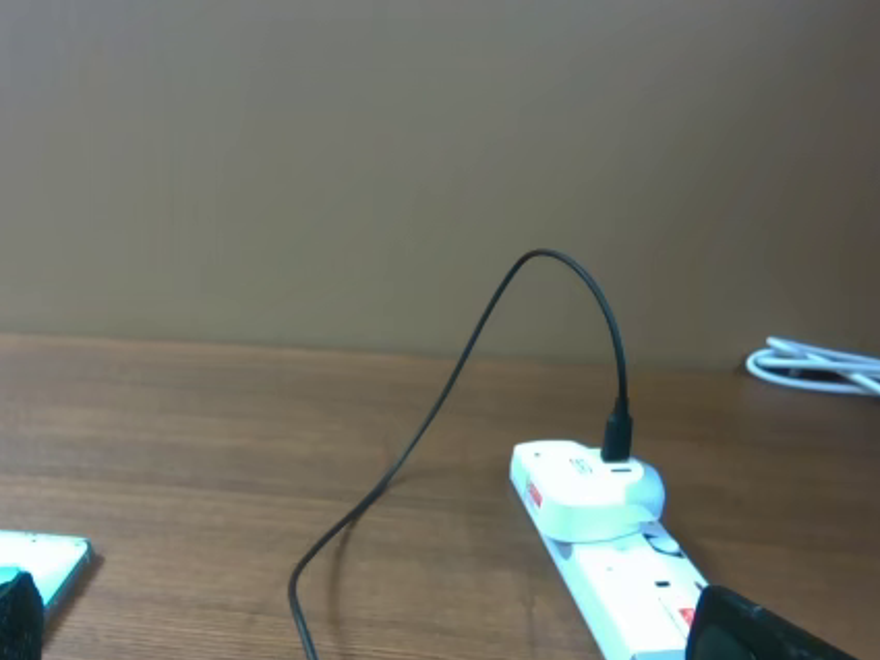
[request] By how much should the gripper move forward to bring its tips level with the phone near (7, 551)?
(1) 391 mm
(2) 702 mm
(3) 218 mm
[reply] 3
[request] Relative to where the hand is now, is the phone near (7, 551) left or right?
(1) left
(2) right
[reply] 1
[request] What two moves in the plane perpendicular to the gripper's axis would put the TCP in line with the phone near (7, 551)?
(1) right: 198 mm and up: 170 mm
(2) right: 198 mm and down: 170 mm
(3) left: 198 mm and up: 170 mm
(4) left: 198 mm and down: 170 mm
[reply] 4
